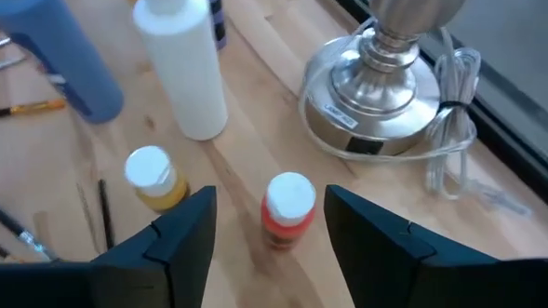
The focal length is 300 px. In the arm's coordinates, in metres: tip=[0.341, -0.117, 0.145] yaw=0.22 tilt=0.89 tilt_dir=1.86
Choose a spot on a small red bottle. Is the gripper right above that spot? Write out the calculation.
Small red bottle: at (288, 202)
Spot straight below the gripper: (278, 269)
Gap right in the picture ≈ 0.006 m
Gap up in the picture ≈ 0.019 m
Picture right, in the arm's axes = (cos(yaw), sin(yaw)) = (cos(0.22), sin(0.22)) = (0.976, 0.218)
Picture up, in the arm's axes = (-sin(yaw), cos(yaw)) = (-0.218, 0.976)
Move = gap right × picture right + gap up × picture up = 0.006 × (0.976, 0.218) + 0.019 × (-0.218, 0.976) = (0.002, 0.020) m
Target = tip + move = (0.341, -0.117) + (0.002, 0.020) = (0.343, -0.097) m
Length of the move = √(0.002² + 0.020²) = 0.02010 m
Lined up (within 0.02 m)? 0.02010 ≥ 0.02, so no
